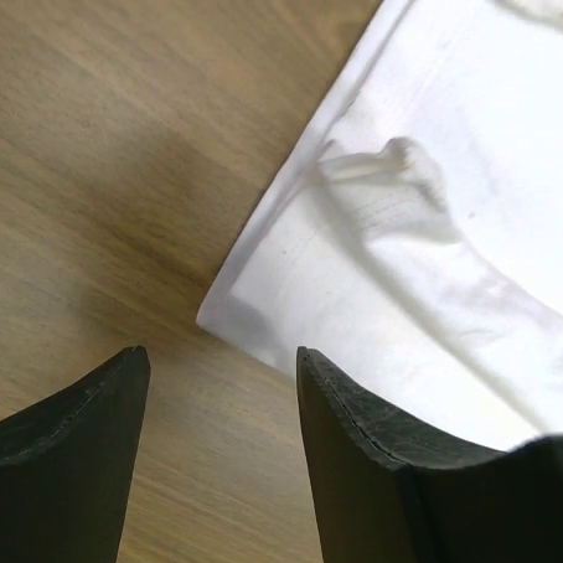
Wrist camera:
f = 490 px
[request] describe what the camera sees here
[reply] A piece of white fabric with a raised fold lies on a brown wood-grain surface, with two dark gripper fingers at the bottom of the view.
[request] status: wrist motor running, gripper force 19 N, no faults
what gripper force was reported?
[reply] 19 N
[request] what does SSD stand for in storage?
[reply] Solid-state drive
[request] find the forward offset of the point at [435, 248] from the fingertips along the tool axis
Roughly is fine.
[reply] Approximately 4 centimetres
[request] Lateral shift needed to align the end effector with the point at [435, 248]? Roughly is fine.
[reply] 8 centimetres to the right
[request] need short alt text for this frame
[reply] Dark gripper fingers over rumpled white cloth on a wood-grain surface.
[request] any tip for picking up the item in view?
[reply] Pinch a raised fold or a corner and lift gently so it doesn't slip.
